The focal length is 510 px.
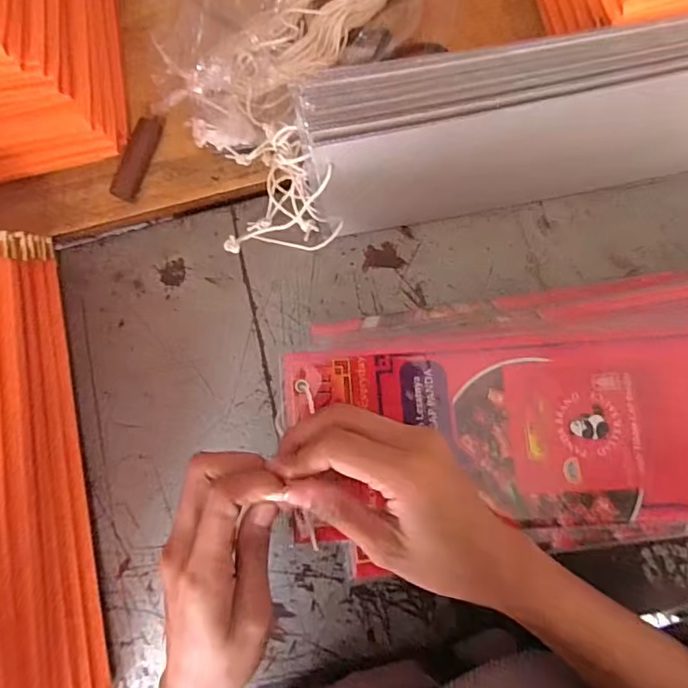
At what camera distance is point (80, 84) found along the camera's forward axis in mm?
325

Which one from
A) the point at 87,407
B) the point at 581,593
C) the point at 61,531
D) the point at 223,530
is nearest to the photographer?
the point at 223,530

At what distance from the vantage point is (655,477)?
0.306 metres

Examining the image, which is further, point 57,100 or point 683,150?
point 683,150

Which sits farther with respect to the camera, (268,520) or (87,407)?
(87,407)

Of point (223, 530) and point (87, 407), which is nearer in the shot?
point (223, 530)

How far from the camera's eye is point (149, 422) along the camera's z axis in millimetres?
399

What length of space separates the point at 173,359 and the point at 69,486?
0.366 feet

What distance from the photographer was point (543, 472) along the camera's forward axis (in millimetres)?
306

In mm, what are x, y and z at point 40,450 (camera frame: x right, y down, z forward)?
(-204, 68, 346)

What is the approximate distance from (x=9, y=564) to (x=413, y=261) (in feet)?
1.058

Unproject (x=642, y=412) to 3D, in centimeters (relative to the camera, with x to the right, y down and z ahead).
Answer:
(16.8, 3.5, 30.5)

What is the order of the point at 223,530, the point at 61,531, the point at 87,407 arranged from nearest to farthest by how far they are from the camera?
the point at 223,530, the point at 61,531, the point at 87,407

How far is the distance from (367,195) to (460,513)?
0.235m

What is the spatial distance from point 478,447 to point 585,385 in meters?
0.072

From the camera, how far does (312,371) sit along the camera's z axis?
0.306 metres

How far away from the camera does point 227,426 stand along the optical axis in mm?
394

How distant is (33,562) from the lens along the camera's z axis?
329 mm

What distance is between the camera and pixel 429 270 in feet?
1.287

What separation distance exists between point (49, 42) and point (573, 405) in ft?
1.268

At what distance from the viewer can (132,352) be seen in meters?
0.402

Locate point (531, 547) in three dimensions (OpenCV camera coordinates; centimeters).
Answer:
(9.4, 10.0, 28.2)

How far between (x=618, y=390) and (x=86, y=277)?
38.5 cm
